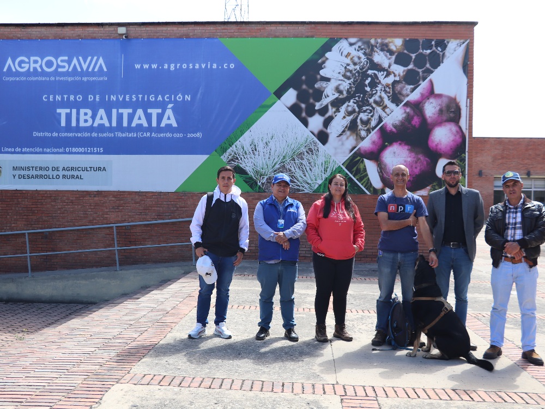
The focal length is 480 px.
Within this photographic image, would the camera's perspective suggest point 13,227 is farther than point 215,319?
Yes

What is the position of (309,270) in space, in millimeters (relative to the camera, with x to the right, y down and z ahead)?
(797, 1414, 10211)

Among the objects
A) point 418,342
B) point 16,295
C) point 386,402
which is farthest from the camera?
point 16,295

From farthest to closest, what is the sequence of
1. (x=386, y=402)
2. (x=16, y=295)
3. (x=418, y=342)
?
(x=16, y=295), (x=418, y=342), (x=386, y=402)

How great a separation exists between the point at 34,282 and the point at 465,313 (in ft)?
29.7

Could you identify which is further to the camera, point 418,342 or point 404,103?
point 404,103

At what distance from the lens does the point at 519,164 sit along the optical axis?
2933 centimetres

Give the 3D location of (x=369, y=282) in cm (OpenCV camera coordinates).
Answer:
(182, 146, 902)

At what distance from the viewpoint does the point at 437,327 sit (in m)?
4.52

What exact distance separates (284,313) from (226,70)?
754 centimetres

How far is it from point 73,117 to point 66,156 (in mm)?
934

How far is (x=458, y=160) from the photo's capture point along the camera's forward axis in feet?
35.8

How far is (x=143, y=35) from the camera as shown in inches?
448

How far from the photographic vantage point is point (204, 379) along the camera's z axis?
3867 mm

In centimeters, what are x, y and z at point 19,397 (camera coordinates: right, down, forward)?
(-187, 143, 354)

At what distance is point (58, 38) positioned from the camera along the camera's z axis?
11.5m

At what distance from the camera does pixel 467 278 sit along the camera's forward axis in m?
4.96

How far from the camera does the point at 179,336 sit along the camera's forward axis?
510cm

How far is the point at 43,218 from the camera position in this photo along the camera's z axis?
11430 millimetres

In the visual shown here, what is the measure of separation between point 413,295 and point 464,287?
1.89 ft

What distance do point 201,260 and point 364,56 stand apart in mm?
7814

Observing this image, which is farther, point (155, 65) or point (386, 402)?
point (155, 65)

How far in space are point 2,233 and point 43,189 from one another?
4.43 ft
